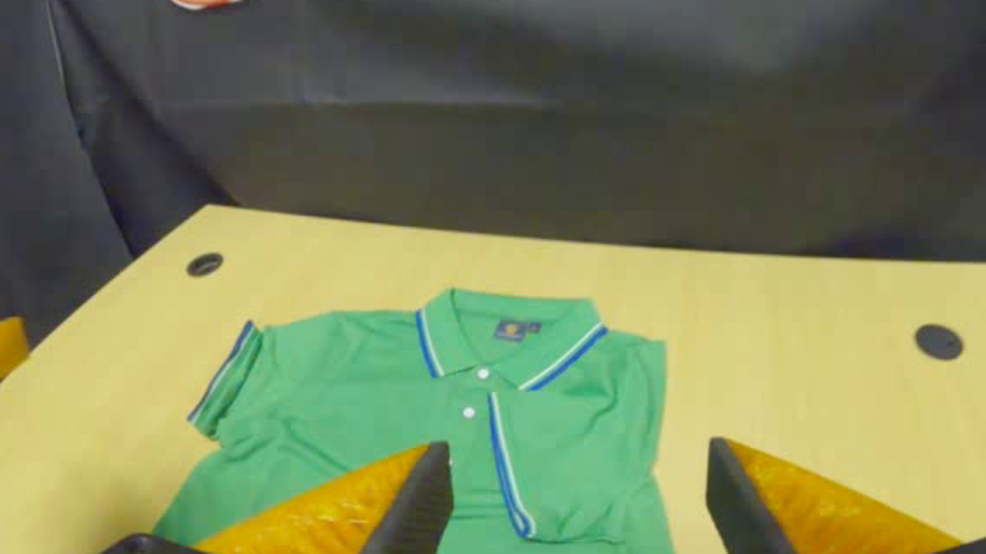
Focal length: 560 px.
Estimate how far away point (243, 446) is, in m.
0.356
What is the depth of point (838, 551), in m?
0.080
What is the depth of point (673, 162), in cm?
56.3
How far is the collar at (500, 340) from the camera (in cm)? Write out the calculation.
True span: about 15.7 cm
Edges: (417, 333), (587, 348)
Apparent span = sqrt((587 - 417)^2 + (348 - 333)^2) = 171 px
Depth = focal length * true span / apparent span = 560 * 15.7 / 171 = 51.4 cm
